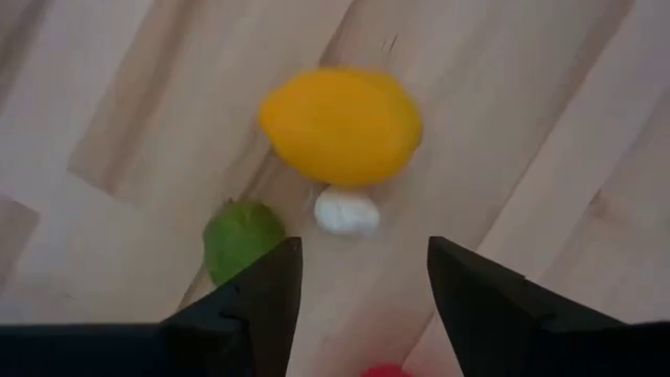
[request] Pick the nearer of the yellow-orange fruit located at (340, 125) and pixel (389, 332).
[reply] yellow-orange fruit located at (340, 125)
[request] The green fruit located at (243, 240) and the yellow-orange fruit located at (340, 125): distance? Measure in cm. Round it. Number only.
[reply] 7
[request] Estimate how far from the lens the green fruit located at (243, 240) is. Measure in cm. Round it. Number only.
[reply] 17
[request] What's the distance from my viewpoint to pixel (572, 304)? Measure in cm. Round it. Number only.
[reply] 6
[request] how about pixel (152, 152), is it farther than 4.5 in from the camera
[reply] Yep.
